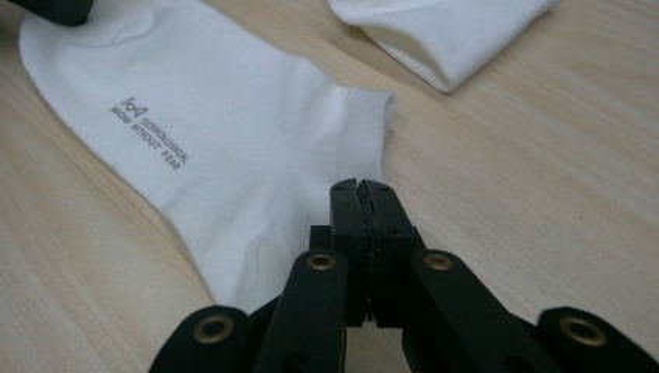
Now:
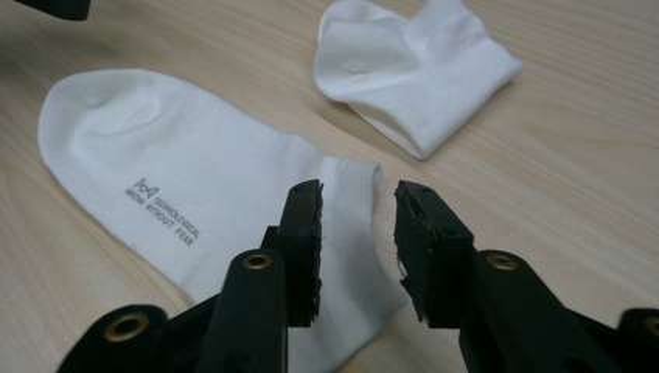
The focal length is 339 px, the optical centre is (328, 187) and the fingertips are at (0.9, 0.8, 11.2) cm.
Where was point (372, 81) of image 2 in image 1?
[394, 4]
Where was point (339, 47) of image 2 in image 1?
out of view
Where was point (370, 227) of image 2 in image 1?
[381, 161]
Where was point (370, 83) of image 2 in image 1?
[392, 5]
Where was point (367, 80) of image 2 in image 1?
[388, 2]
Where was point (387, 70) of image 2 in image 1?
out of view
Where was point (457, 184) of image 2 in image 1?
[486, 120]
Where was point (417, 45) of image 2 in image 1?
out of view
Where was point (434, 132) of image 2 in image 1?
[464, 60]
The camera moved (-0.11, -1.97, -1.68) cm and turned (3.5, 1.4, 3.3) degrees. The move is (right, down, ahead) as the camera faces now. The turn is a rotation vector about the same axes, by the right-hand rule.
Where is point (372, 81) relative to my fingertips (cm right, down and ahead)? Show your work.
Match in image 1: (394, 4)
Lens distortion: small
Without the rotation = (394, 4) rotated by (-3.5, -1.4, -3.3) degrees = (374, 27)
Disparity in y = 27 - 81 = -54 px
Pixels from centre = 27 - 187 = -160 px
Depth = (focal length × move down - pixels from centre × move ahead) / disparity = (339 × (-1.97) - (-160) × (-1.68)) / (-54) = (-667.83 - 268.8) / (-54) = -936.63 / (-54) = 17.3 cm
Right of the camera = (x - centre x) × depth / focal length = (372 - 328) × 17.3 / 339 = 2.2 cm
Down from the camera = (y - centre y) × depth / focal length = (81 - 187) × 17.3 / 339 = -5.4 cm
From the fingertips = (right, down, depth) - fingertips = (2.2, -5.4, 17.3) - (0.9, 0.8, 11.2) = (1.3, -6.2, 6.1) cm
Between the fingers? no
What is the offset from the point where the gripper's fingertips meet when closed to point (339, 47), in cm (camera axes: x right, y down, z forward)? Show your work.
Match in image 1: out of view, so can't triangulate
Depth by eye ≈ 16.1 cm
Right of the camera = (x - centre x) × depth / focal length = (339 - 328) × 16.1 / 339 = 0.5 cm
Down from the camera = (y - centre y) × depth / focal length = (47 - 187) × 16.1 / 339 = -6.6 cm
From the fingertips = (right, down, depth) - fingertips = (0.5, -6.6, 16.1) - (0.9, 0.8, 11.2) = (-0.4, -7.4, 4.9) cm
Between the fingers? no
